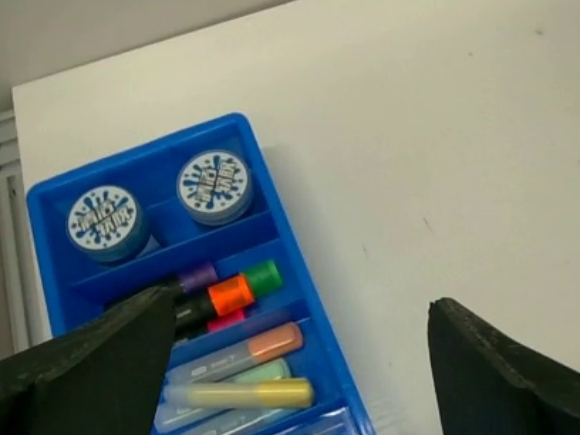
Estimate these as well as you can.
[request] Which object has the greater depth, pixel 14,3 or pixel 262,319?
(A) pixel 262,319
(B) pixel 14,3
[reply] (B)
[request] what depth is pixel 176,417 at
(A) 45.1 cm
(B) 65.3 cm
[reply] (A)
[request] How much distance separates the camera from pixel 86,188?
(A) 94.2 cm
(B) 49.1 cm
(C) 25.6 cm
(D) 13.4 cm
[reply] (B)
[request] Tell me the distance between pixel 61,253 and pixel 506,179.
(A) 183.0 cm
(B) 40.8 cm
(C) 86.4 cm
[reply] (B)
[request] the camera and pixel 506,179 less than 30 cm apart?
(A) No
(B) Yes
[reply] (A)
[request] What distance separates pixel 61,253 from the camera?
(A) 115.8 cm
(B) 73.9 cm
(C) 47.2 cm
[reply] (C)
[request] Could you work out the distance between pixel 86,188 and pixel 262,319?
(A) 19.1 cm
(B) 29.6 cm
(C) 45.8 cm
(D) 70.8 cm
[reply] (A)
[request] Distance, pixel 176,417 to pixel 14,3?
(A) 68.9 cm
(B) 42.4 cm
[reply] (B)
